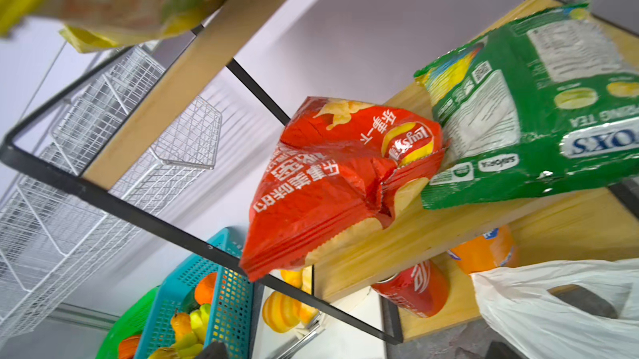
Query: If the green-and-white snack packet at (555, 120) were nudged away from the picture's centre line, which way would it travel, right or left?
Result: Right.
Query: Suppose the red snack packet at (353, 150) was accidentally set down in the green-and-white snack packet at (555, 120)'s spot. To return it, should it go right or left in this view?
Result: Left.
